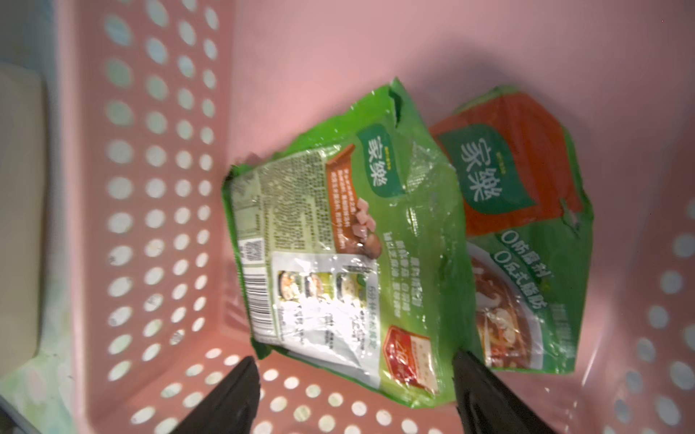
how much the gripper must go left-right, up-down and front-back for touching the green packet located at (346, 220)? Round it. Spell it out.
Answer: left zero centimetres, then up four centimetres, then forward four centimetres
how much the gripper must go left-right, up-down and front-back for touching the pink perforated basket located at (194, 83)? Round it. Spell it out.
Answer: left eight centimetres, then up nine centimetres, then forward eight centimetres
